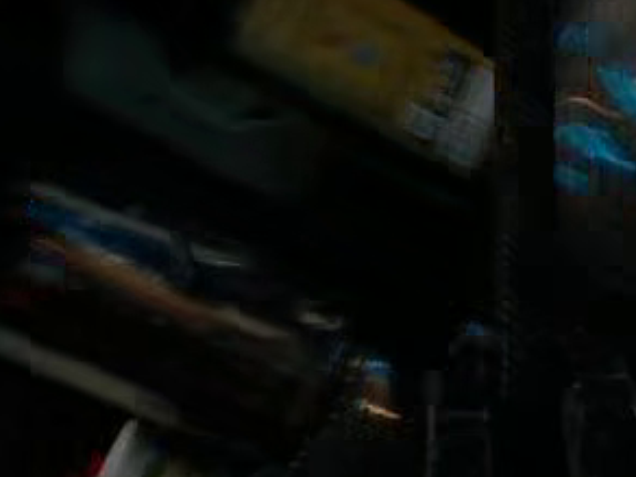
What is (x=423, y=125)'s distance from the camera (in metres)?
0.462

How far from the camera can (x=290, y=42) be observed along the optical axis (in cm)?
45.9

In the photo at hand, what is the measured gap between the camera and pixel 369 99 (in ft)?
1.514

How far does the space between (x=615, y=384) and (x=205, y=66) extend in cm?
38.3

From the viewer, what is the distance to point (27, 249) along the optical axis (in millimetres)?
351

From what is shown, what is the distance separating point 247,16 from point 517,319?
389 millimetres

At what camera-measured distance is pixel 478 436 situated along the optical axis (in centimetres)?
8.0

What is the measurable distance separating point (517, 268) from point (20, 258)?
0.934 ft

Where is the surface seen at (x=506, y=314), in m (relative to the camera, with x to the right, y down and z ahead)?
(0.021, 0.008, 0.094)

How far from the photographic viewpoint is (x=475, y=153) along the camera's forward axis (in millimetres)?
460

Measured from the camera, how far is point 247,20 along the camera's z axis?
0.458 meters

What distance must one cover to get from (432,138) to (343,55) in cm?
6.3

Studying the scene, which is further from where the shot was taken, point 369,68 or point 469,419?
point 369,68

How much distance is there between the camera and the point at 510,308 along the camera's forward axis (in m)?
0.095

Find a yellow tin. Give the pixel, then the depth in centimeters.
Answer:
(375, 49), 46.0 centimeters

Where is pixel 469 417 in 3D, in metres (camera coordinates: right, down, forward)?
(0.014, 0.017, 0.082)
